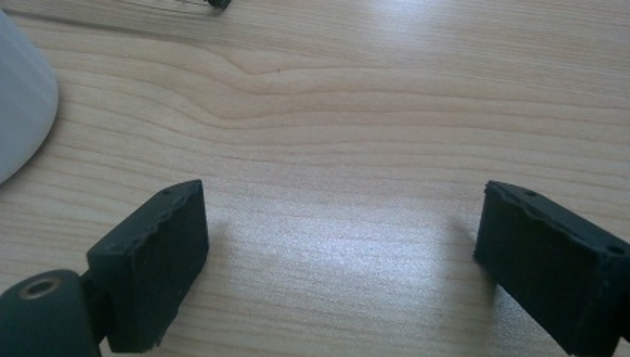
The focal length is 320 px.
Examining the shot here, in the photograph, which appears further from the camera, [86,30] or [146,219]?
[86,30]

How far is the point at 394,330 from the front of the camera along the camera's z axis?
0.090 meters

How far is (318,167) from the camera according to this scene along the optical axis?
115 millimetres

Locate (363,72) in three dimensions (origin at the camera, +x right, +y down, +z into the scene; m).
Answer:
(0.021, -0.045, 0.137)

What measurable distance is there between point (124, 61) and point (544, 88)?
0.179 m

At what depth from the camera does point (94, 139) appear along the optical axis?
0.397 ft

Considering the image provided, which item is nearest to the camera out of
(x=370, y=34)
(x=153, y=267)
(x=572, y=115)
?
(x=153, y=267)

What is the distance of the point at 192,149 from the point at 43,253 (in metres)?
0.056

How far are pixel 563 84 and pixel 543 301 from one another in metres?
0.109

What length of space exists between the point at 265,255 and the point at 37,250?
0.072m

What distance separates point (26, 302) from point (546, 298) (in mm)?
93

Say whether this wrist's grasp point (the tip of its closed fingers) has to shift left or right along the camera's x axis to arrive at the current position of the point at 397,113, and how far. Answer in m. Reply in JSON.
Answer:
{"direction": "right", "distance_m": 0.024}

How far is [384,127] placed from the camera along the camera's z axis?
12.4 centimetres

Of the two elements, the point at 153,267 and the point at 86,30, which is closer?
the point at 153,267

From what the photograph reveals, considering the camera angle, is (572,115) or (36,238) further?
(572,115)

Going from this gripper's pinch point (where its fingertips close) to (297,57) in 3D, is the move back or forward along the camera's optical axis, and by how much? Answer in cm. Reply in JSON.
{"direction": "forward", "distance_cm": 2.9}

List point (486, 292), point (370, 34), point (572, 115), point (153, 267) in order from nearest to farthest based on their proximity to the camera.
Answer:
point (153, 267)
point (486, 292)
point (572, 115)
point (370, 34)

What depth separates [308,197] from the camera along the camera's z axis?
110 mm

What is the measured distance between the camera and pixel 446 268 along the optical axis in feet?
0.323

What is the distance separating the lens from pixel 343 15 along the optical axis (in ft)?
0.509

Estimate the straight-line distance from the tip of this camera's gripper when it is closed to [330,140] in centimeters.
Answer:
2.2

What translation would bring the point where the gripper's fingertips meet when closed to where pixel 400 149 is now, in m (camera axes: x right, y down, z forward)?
(0.023, -0.017, 0.007)

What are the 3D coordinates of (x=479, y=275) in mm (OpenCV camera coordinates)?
(50, 30, 97)

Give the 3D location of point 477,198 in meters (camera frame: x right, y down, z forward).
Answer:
(0.056, 0.007, 0.110)

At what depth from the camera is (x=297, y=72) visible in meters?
0.137

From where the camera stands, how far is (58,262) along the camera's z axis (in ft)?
0.325

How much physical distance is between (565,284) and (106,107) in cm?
15.5
